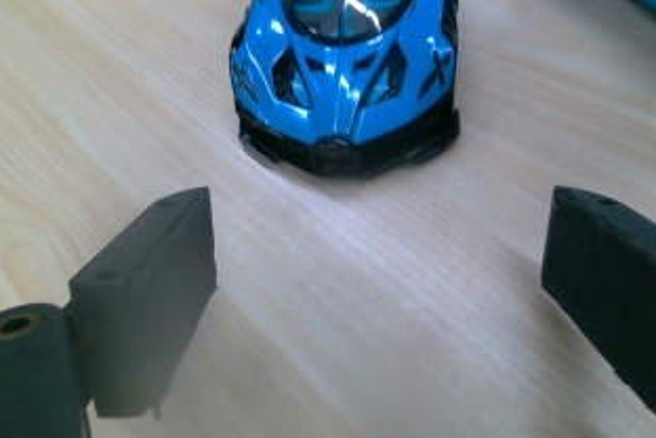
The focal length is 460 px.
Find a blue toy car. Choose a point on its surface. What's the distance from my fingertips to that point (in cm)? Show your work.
Where the fingertips would meet: at (376, 211), depth ≈ 11.2 cm
Blue toy car: at (345, 47), depth ≈ 13.0 cm
Forward = object depth - fingertip depth = 13.0 - 11.2 = 1.8 cm
Right of the fingertips ≈ -0.7 cm
Down from the fingertips ≈ -4.5 cm
Distance = sqrt(forward^2 + right^2 + down^2) = sqrt(1.8^2 + (-0.7)^2 + (-4.5)^2) = 4.9 cm
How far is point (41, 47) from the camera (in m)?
0.19
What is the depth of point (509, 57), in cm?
15.0
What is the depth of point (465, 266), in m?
0.12
